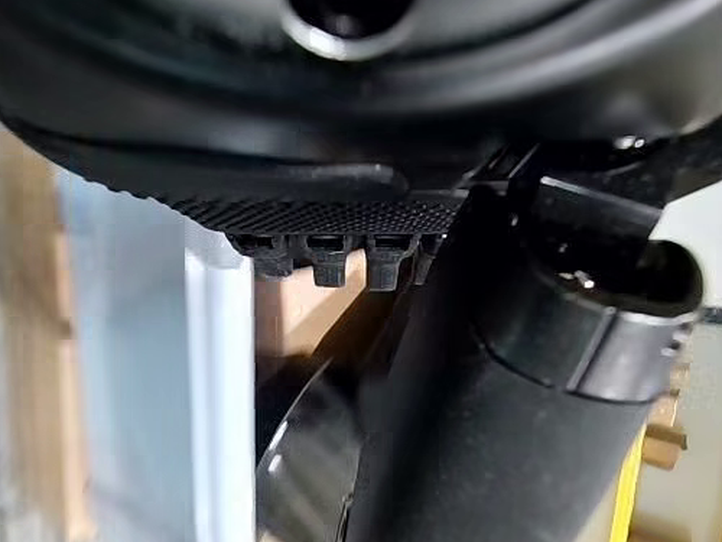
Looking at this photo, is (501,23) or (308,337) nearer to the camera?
(501,23)

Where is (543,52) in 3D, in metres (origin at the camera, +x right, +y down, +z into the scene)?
(0.020, -0.024, 0.050)

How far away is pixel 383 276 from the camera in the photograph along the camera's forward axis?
179mm

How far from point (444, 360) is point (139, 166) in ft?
0.18

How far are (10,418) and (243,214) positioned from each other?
66.3 cm

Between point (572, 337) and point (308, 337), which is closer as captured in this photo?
point (572, 337)

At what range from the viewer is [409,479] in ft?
0.21

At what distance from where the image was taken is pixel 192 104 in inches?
2.31

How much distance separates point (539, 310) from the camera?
0.05 meters

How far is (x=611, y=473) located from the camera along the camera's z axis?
60mm

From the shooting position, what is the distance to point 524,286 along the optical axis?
0.06 metres

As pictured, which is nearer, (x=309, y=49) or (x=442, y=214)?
(x=309, y=49)

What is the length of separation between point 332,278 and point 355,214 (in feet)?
0.31

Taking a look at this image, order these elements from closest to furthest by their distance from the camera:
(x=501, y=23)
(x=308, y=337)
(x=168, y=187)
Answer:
(x=501, y=23), (x=168, y=187), (x=308, y=337)

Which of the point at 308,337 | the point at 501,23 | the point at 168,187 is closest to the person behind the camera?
the point at 501,23

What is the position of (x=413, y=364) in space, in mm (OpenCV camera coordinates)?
(8, 14, 65)

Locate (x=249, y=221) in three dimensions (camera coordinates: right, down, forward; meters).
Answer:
(-0.027, -0.012, 0.109)

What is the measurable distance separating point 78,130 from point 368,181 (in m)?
0.04

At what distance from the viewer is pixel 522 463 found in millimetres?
58

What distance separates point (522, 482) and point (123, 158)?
0.244 feet

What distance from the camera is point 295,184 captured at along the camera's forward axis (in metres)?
0.07

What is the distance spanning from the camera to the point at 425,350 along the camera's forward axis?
2.49 inches

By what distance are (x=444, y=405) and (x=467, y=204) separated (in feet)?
0.09
